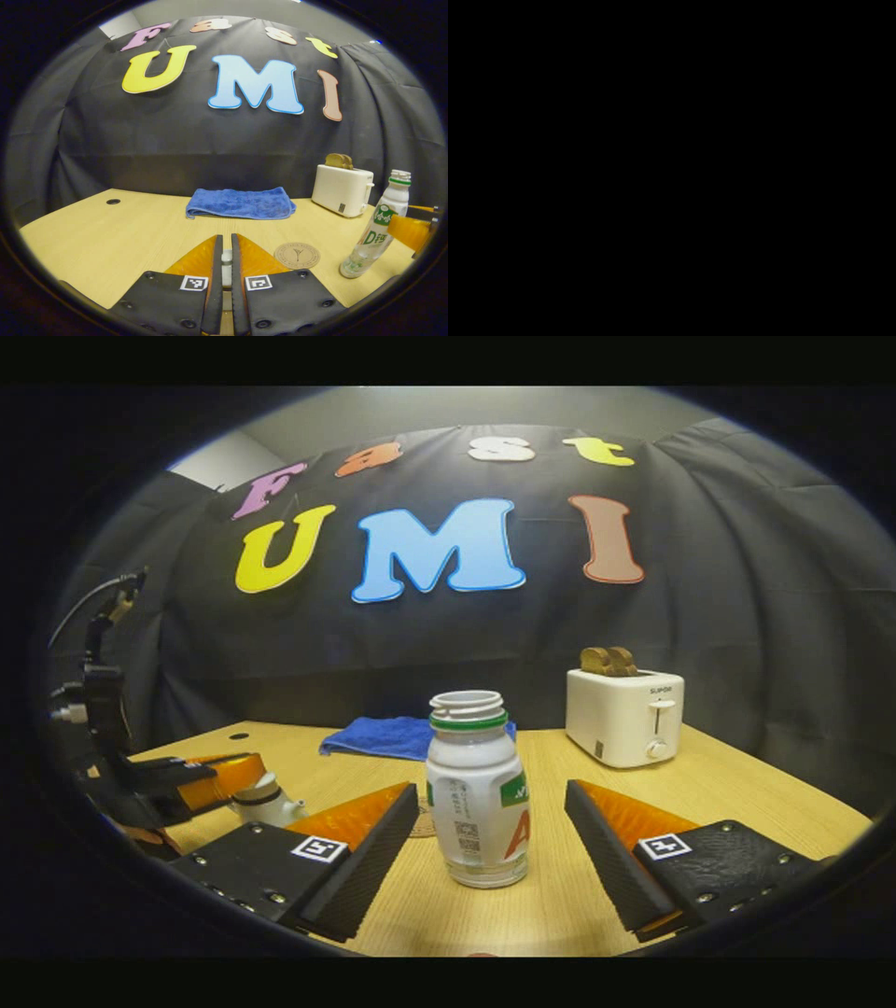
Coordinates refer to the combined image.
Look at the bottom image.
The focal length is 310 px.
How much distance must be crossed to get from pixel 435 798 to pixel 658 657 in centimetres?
57.3

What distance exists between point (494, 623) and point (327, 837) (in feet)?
1.74

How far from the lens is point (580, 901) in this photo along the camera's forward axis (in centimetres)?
12.5

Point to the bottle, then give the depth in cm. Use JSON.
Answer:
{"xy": [476, 793], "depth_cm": 14.1}

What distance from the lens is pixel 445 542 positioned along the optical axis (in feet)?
1.89

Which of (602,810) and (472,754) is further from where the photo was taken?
(472,754)

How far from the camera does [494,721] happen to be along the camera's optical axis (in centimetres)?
14.7

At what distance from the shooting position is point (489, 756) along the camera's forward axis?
5.66 inches

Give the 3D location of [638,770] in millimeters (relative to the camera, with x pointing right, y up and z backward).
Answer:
(241, -139, -316)

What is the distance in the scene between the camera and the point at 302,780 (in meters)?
0.36

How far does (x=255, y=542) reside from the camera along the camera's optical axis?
2.171ft

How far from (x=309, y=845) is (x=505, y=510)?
67.0 cm

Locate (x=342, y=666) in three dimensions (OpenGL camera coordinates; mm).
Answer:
(-228, 17, -635)

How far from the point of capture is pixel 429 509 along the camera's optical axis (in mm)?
581

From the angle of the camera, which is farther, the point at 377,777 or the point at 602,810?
the point at 377,777

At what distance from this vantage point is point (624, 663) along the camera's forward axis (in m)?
0.38

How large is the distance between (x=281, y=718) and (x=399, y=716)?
33.0 centimetres

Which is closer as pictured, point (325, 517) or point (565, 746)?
point (565, 746)
